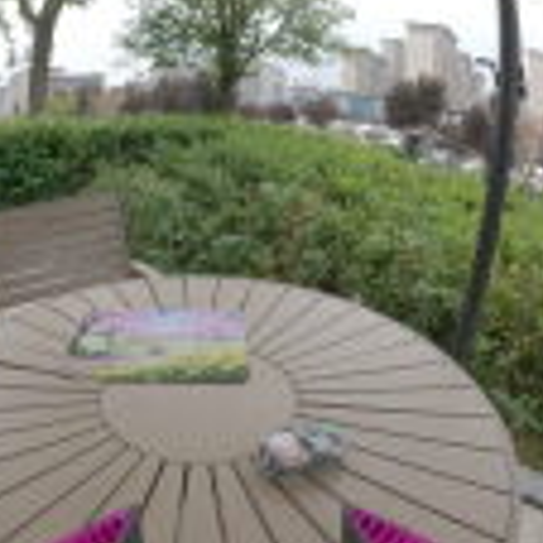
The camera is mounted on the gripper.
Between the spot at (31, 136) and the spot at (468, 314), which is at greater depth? The spot at (31, 136)
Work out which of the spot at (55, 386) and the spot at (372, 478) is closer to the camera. The spot at (372, 478)
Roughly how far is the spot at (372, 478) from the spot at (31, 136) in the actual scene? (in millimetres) 3788 millimeters
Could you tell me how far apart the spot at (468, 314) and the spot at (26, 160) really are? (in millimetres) 3567 millimeters
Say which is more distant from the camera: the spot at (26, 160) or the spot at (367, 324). The spot at (26, 160)
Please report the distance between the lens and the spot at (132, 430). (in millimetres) 436 millimeters
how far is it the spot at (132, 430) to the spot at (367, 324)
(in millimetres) 475 millimeters
